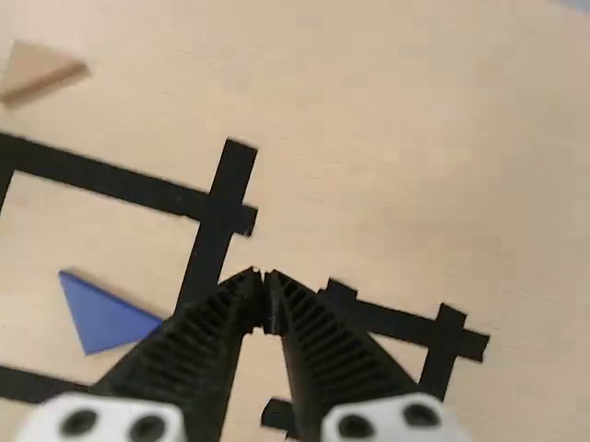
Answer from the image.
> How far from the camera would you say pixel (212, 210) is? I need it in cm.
23.4 centimetres
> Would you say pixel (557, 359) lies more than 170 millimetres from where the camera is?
Yes
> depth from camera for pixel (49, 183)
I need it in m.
0.221 metres
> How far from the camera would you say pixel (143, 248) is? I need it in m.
0.229 metres
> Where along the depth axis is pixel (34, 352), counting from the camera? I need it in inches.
8.7 inches
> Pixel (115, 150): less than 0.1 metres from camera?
No
